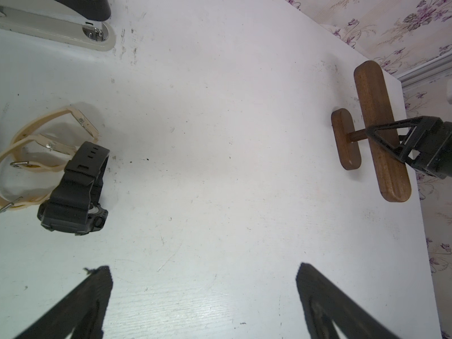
Query: Left of the end effector or right of it, where's the black watch @ (75, 191)?
[1] right [2] left
Result: 2
Query: What distance along the pointing axis separates the jaws from the black watch @ (75, 191)?
[1] 17.6 inches [2] 2.5 inches [3] 9.2 inches [4] 4.8 inches
Result: 2
